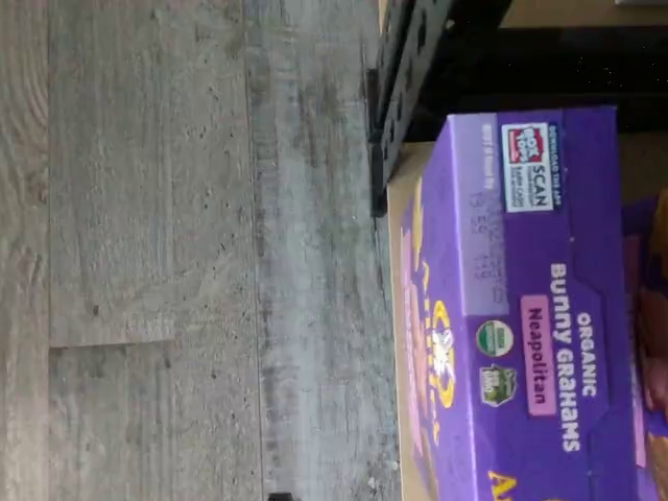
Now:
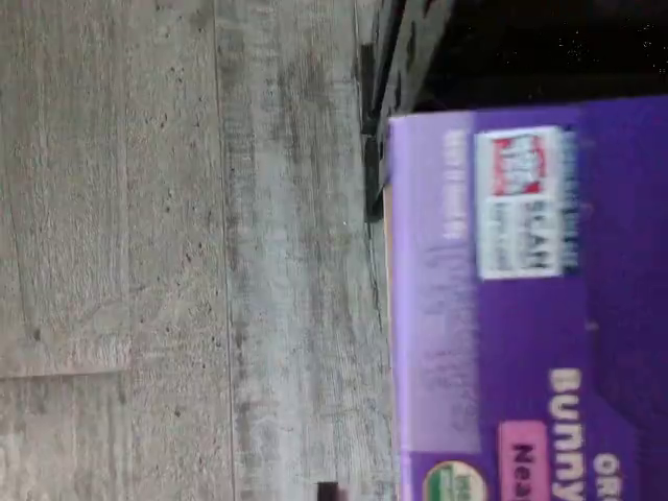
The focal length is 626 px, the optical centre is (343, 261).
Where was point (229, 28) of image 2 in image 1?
[257, 55]
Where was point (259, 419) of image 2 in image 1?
[282, 381]
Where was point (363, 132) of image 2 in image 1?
[370, 141]
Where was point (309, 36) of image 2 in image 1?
[324, 61]
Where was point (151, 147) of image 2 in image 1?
[192, 154]
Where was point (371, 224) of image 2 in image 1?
[376, 218]
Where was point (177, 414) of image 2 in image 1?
[214, 377]
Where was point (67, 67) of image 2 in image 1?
[121, 87]
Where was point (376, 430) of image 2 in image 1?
[380, 391]
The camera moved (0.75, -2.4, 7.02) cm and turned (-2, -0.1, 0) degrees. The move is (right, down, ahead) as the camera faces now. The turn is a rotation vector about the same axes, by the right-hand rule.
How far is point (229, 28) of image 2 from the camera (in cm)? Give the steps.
Same point in image 1: (257, 55)
Lens distortion: small
Without the rotation = (257, 55) rotated by (2, 0.1, 0) degrees = (257, 31)
Disparity in x = 257 - 229 = 28 px
Pixels from centre = 257 - 343 = -86 px
Depth = (focal length × move right - pixels from centre × move ahead) / disparity = (626 × 0.75 - (-86) × 7.02) / 28 = (469.5 - (-603.72)) / 28 = 1073.22 / 28 = 38.3 cm
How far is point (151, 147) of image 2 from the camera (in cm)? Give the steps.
Same point in image 1: (192, 154)
Lens distortion: small
Without the rotation = (192, 154) rotated by (2, 0.1, 0) degrees = (192, 131)
Disparity in x = 192 - 151 = 41 px
Pixels from centre = 192 - 343 = -151 px
Depth = (focal length × move right - pixels from centre × move ahead) / disparity = (626 × 0.75 - (-151) × 7.02) / 41 = (469.5 - (-1060.02)) / 41 = 1529.52 / 41 = 37.3 cm
